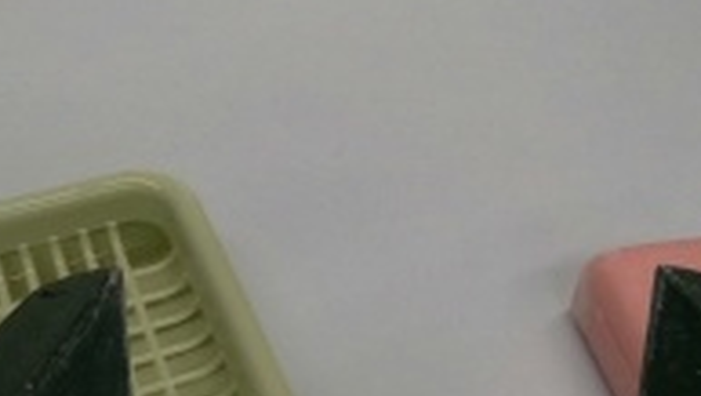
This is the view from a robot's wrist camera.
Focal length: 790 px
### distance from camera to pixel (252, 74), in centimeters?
32.1cm from the camera.

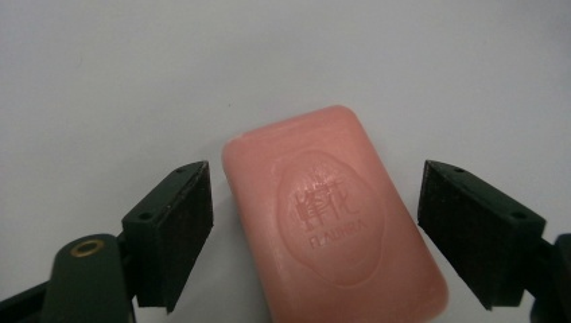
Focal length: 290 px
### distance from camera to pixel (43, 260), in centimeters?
10.9cm from the camera.

